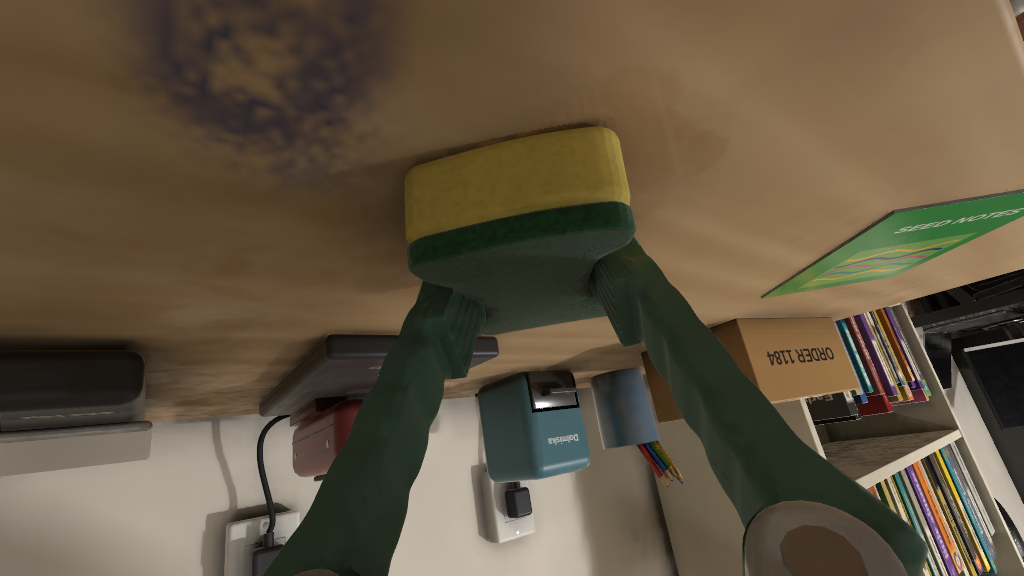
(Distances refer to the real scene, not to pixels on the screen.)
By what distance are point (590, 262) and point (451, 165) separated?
51mm

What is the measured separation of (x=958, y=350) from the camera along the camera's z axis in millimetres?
2601

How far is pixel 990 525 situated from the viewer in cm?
102.1

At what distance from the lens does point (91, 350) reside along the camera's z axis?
0.222 meters

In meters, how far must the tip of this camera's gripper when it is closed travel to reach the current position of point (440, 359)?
0.051

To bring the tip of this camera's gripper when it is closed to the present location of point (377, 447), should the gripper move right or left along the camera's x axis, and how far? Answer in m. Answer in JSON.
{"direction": "left", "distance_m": 0.038}

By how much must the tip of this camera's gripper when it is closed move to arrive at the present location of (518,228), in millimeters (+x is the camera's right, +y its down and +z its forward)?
(-6, -11, -57)

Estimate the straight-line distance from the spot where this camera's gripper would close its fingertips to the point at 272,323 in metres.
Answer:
0.151

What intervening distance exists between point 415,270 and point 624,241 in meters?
0.059

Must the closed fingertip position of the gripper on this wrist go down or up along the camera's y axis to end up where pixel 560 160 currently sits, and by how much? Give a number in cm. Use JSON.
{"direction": "up", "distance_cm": 3.0}

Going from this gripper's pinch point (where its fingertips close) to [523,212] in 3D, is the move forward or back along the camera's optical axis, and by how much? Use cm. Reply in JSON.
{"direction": "back", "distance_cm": 5.4}

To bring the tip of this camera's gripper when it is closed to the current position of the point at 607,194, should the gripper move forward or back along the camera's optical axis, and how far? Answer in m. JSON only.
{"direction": "back", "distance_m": 0.056}

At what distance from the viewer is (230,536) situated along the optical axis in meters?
0.453

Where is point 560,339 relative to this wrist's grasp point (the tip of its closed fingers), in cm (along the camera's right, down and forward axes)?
(3.4, 4.9, 21.9)

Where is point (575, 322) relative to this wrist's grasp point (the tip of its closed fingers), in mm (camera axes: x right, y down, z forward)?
(40, 31, 171)

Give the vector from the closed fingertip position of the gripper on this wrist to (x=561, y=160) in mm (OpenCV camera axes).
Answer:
(6, -30, -52)

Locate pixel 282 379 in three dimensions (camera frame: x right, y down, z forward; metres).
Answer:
(-0.184, 0.073, 0.369)

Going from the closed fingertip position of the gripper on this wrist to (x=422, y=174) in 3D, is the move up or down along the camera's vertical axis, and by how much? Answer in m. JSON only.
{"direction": "up", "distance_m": 0.028}

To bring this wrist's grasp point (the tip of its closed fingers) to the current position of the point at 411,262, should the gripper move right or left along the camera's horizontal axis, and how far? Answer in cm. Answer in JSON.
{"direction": "left", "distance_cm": 3.5}

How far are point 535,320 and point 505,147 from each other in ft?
0.290
